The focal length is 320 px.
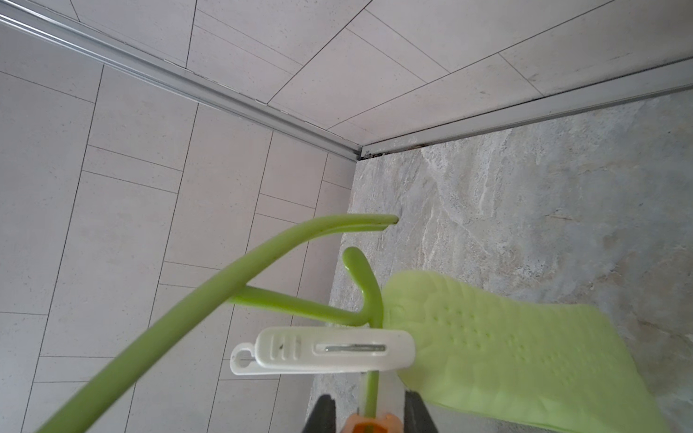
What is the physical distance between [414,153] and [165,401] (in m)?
0.601

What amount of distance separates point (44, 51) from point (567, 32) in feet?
2.165

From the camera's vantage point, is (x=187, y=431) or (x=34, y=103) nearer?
(x=34, y=103)

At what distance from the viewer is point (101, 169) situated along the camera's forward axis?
0.523m

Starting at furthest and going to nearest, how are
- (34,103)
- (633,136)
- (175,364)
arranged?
(175,364) → (34,103) → (633,136)

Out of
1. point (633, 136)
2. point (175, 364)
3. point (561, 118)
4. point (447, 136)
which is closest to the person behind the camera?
point (633, 136)

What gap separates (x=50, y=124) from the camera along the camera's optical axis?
0.493 metres

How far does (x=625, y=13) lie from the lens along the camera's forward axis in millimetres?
226

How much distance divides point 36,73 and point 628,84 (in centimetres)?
72.6

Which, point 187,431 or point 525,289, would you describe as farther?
point 187,431

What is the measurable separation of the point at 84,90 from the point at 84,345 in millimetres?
374

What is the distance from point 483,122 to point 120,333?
646 millimetres

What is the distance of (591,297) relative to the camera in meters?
0.255

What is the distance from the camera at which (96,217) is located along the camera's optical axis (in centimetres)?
52.4

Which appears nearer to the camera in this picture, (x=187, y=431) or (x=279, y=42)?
(x=279, y=42)

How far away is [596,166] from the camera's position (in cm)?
27.3

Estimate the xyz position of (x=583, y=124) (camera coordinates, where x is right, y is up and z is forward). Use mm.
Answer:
(227, 82, 291)

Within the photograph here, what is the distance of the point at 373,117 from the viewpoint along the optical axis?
1.727 ft

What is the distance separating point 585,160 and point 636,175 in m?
0.043

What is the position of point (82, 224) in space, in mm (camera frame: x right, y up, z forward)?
(-412, -12, 517)

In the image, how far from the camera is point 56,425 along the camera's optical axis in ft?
0.192

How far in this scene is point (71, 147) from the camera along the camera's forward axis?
505 mm

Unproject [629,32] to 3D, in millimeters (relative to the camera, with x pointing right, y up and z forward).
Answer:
(222, 135, 239)
